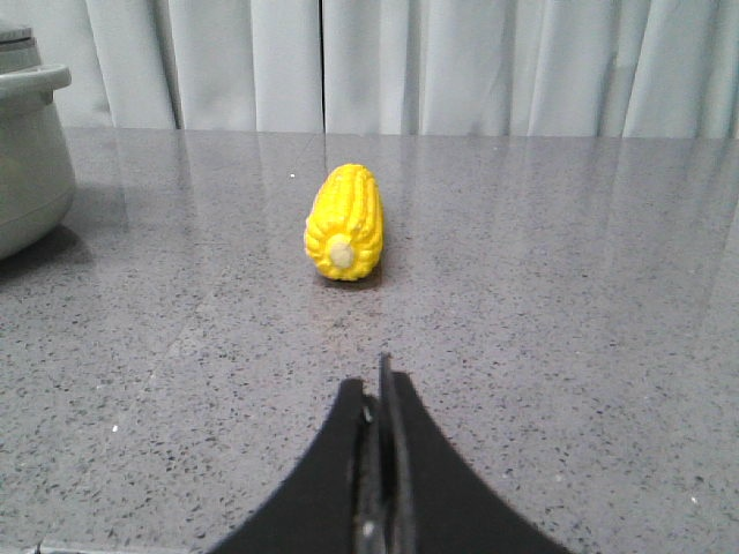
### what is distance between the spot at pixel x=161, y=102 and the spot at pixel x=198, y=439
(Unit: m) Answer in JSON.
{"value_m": 0.626}

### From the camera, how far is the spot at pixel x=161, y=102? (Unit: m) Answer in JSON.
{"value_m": 0.753}

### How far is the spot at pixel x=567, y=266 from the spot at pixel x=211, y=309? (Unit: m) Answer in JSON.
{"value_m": 0.233}

